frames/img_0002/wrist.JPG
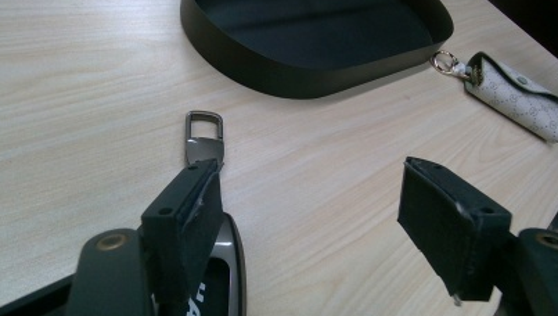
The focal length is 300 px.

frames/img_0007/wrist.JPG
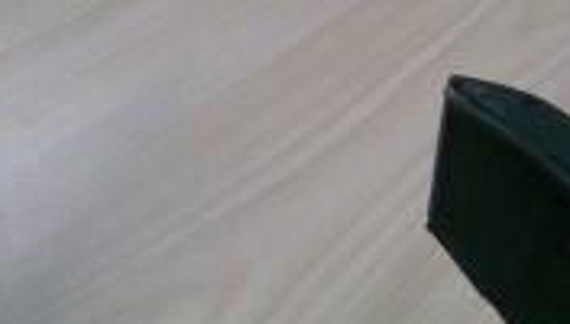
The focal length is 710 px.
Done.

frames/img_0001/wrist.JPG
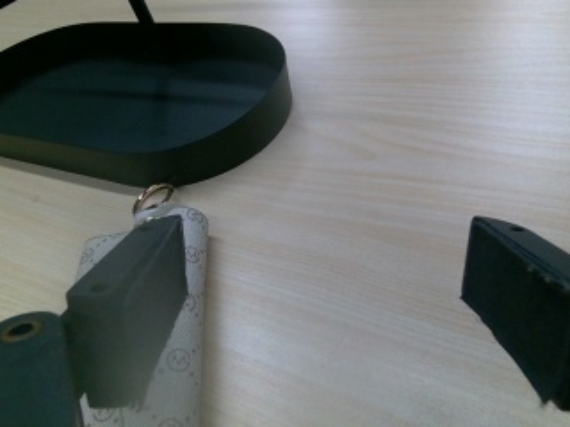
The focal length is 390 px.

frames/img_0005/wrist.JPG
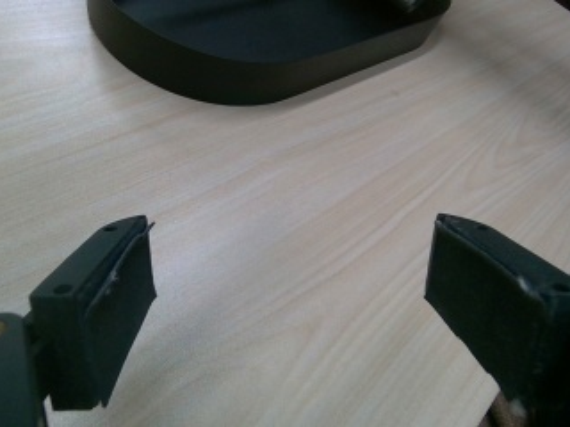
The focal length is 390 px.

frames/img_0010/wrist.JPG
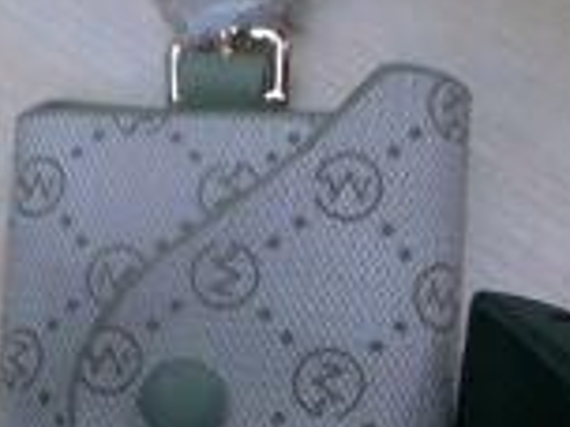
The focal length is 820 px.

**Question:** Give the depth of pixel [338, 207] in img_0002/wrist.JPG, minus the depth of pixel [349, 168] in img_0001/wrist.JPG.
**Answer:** -4.6cm

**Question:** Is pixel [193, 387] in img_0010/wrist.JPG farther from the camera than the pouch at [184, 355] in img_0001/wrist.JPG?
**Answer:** no

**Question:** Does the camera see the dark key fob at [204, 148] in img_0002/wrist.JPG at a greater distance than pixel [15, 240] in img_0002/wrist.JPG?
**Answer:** yes

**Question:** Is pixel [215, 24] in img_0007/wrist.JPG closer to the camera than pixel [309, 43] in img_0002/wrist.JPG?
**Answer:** yes

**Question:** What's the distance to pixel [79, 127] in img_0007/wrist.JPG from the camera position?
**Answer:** 15.9cm

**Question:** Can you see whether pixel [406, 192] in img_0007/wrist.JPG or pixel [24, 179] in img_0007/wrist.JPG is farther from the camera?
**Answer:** pixel [406, 192] in img_0007/wrist.JPG

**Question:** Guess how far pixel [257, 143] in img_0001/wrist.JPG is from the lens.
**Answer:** 24.4cm

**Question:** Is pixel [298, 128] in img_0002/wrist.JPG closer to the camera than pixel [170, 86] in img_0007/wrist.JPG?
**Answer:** no

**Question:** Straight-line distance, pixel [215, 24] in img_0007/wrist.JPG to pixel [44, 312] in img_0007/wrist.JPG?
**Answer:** 9.0cm

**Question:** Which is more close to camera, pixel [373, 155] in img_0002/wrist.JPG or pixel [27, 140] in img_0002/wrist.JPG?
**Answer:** pixel [27, 140] in img_0002/wrist.JPG

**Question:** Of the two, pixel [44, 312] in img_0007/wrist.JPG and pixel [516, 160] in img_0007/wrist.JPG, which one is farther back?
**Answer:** pixel [44, 312] in img_0007/wrist.JPG

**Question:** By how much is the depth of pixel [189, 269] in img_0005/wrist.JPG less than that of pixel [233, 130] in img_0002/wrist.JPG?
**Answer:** 3.2cm

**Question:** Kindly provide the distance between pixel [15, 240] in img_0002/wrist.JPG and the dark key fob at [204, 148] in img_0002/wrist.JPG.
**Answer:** 8.6cm

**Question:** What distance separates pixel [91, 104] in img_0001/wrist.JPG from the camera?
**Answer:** 32.5cm

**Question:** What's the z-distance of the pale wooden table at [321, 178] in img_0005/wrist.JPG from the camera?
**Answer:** 20.4cm

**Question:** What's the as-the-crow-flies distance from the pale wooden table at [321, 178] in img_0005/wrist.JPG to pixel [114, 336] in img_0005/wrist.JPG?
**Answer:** 14.7cm

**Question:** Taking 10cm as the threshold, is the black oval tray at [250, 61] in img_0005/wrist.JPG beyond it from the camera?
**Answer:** yes

